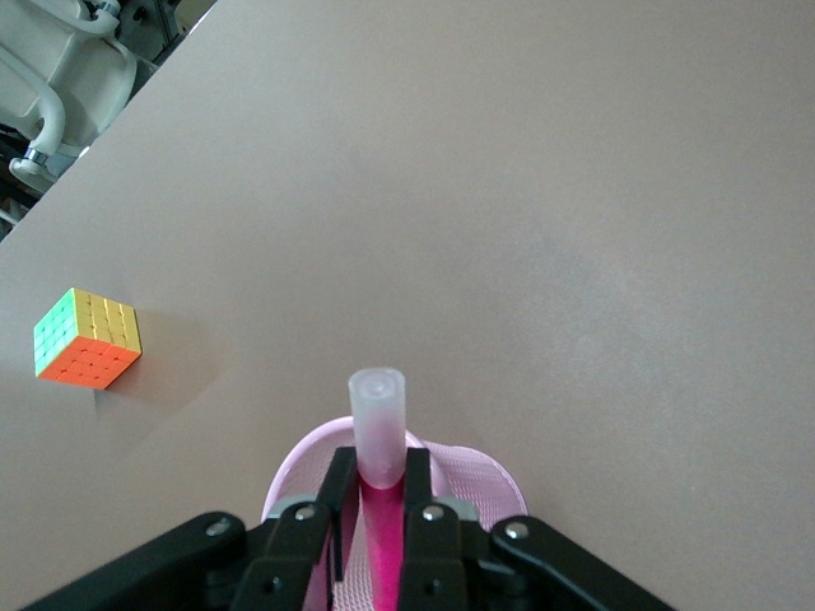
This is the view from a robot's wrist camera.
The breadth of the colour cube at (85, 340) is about 0.093 m.
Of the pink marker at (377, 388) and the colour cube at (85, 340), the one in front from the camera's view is the pink marker.
